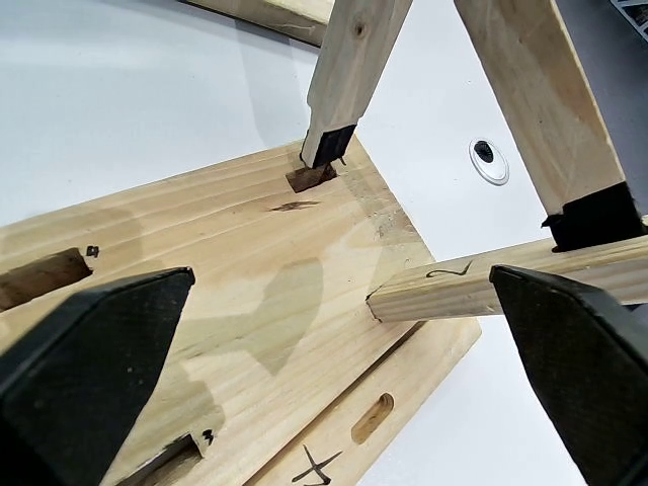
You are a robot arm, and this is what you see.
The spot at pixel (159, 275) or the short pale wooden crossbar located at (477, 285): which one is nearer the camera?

spot at pixel (159, 275)

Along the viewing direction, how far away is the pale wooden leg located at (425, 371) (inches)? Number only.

7.5

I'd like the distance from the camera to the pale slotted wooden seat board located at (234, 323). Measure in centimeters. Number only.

14.7

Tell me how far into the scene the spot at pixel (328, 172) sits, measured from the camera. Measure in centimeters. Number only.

20.3

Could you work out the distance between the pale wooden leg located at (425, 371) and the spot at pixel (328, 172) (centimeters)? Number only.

14.1

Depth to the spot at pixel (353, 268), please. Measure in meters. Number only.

0.188

